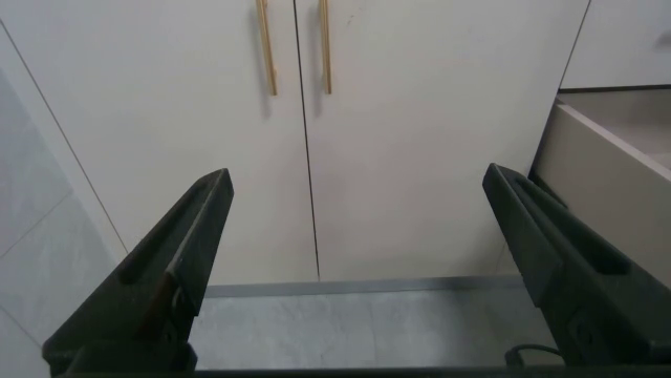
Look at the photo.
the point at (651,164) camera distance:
17.0in
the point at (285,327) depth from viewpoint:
34.2in
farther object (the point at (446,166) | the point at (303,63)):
the point at (446,166)
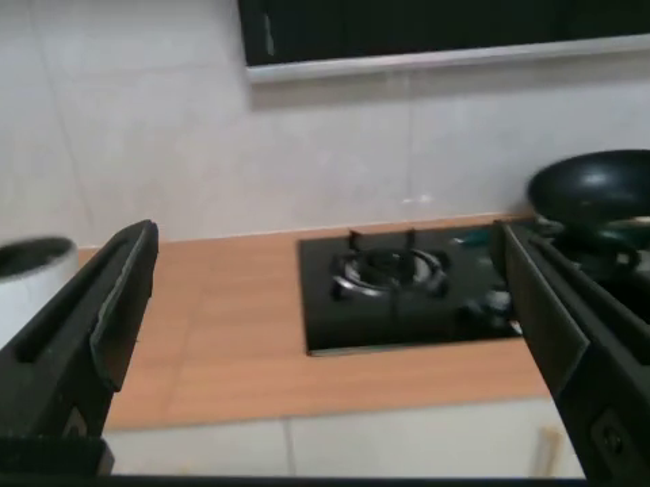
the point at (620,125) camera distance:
43.0in
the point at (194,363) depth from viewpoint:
25.5in
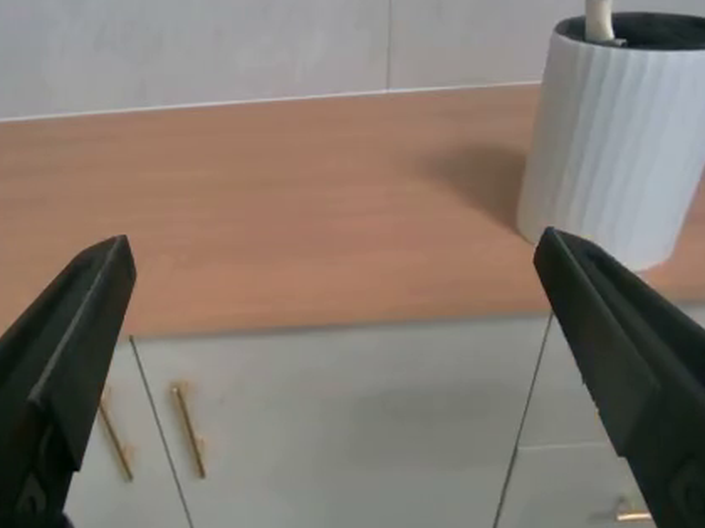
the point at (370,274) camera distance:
20.6in
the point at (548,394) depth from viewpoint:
23.7in
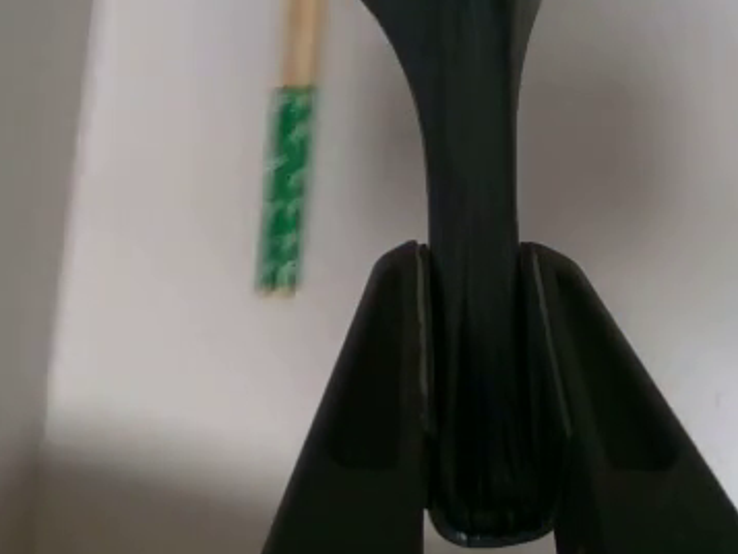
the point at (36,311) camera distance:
10.7in
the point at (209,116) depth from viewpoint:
10.4in
